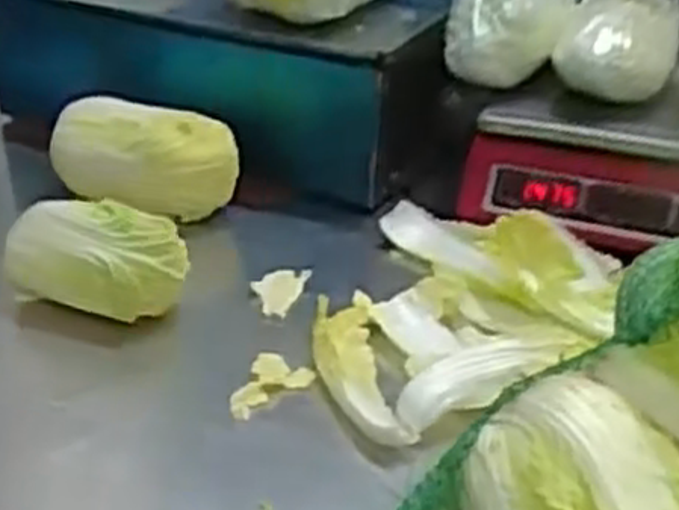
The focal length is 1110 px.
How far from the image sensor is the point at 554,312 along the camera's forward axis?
36.83 inches

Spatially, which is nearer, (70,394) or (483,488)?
(483,488)

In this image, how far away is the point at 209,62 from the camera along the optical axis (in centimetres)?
110.0

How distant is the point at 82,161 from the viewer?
1050 mm

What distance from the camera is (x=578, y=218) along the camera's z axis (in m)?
1.015

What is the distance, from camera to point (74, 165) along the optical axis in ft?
3.483

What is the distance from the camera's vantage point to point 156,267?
89.4 centimetres

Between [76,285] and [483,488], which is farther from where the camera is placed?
[76,285]

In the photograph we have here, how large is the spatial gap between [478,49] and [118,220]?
35.8 cm

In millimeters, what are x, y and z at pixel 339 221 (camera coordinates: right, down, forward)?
(-4, -30, 1073)

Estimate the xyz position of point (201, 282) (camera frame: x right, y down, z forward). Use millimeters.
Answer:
(-125, 25, 996)

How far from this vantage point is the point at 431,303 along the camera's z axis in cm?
93.0

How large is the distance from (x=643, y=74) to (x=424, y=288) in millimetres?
280

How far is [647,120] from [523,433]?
1.596 feet

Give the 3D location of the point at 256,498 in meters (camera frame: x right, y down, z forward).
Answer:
(-0.058, 0.167, 0.756)

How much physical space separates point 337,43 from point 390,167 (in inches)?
5.88

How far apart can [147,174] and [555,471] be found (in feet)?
1.844

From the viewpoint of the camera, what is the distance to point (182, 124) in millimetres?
1030

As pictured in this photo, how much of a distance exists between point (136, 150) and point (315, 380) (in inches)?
11.93

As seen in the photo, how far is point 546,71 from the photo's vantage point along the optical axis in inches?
42.63
